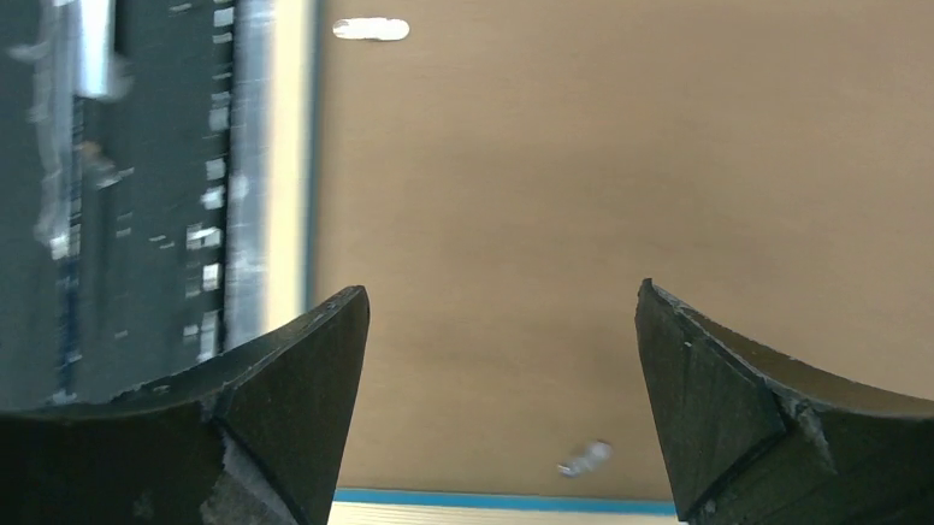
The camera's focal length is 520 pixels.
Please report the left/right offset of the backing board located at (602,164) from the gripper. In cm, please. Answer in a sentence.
Measured left/right from the fingertips, the backing board located at (602,164) sits 4.0 cm to the right.
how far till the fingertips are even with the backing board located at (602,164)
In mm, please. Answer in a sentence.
For the fingertips to be even with the backing board located at (602,164), the arm must advance 77 mm.
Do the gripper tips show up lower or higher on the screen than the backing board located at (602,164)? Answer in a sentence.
In the image, the gripper tips appear lower than the backing board located at (602,164).
